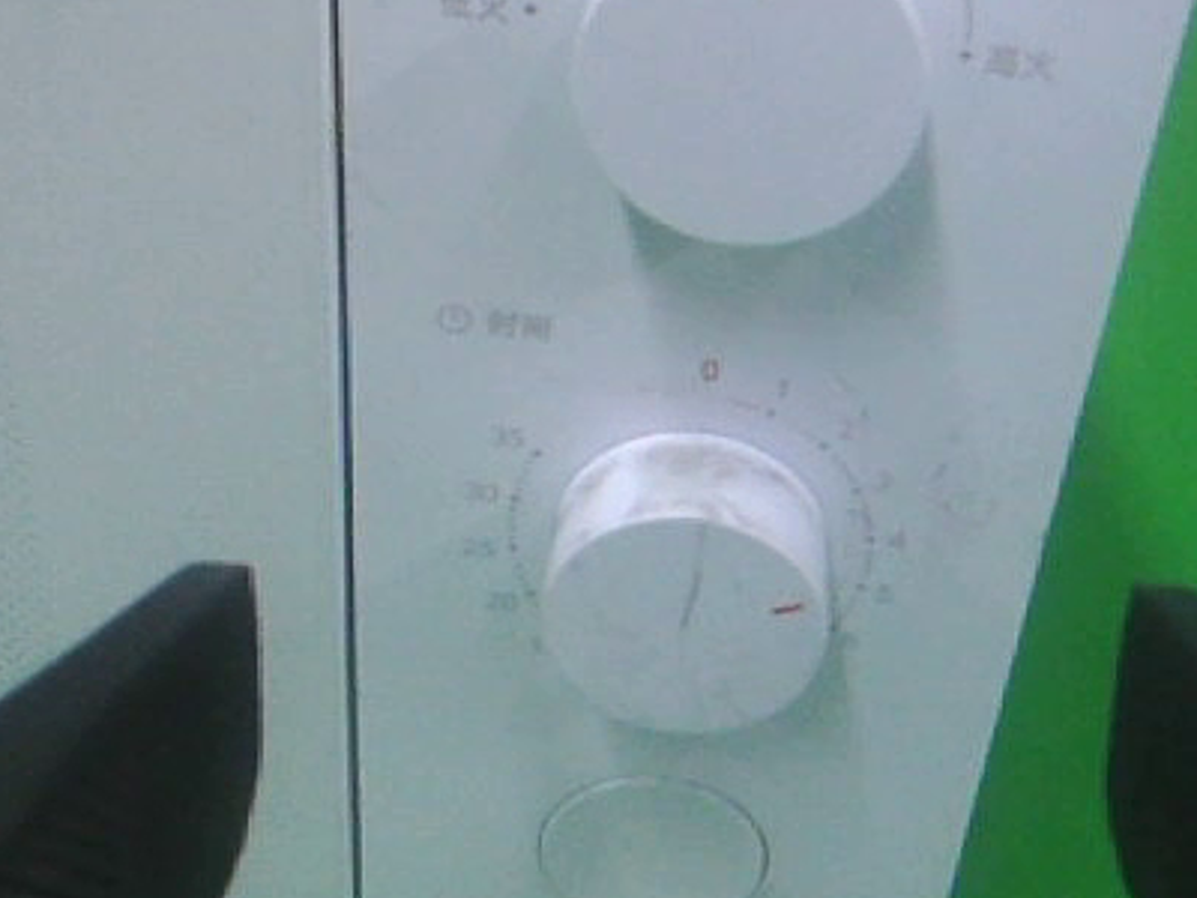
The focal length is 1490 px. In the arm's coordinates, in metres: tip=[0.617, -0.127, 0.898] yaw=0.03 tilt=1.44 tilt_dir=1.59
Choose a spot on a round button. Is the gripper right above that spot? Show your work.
Round button: pixel (647, 857)
Going straight down, the gripper lands: below the image
Error right in the image ≈ -0.001 m
Error up in the image ≈ 0.069 m
Image right, in the arm's axes = (cos(yaw), sin(yaw)) = (cos(0.03), sin(0.03)) = (1.000, 0.030)
Image up, in the arm's axes = (-sin(yaw), cos(yaw)) = (-0.030, 1.000)
Move = error right × image right + error up × image up = -0.001 × (1.000, 0.030) + 0.069 × (-0.030, 1.000) = (-0.003, 0.069) m
New position = tip + move = (0.617, -0.127) + (-0.003, 0.069) = (0.614, -0.058) m
Length of the move = √((-0.003)² + 0.069²) = 0.069 m
Lined up (within 0.02 m)? 0.069 ≥ 0.02, so no
